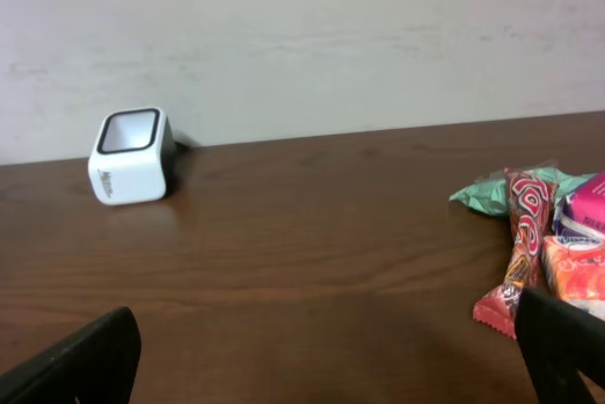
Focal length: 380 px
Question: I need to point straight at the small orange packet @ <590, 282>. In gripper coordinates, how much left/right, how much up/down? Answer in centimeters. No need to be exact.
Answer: It's 20 centimeters right and 10 centimeters down in the gripper's frame.

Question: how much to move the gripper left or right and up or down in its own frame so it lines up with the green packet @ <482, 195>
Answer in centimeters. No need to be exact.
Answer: In the gripper frame, pointing the fingers straight at the green packet @ <482, 195> calls for a shift of 17 centimeters right and 9 centimeters down.

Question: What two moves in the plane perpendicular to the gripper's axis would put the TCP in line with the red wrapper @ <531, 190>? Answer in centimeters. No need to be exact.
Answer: To line the gripper up with the red wrapper @ <531, 190> in its own frame, it should move 19 centimeters right and 7 centimeters down.

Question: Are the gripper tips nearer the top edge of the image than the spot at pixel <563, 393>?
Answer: Yes.

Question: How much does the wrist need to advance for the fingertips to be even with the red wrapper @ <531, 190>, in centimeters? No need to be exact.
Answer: Roughly 24 centimeters ahead of the tips.

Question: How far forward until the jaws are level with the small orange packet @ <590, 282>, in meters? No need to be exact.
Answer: Looks like 0.15 meters.

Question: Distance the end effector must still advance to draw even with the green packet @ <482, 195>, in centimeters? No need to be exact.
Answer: It's 28 centimeters.

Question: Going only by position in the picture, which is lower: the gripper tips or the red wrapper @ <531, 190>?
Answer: In the picture, the gripper tips appear lower than the red wrapper @ <531, 190>.

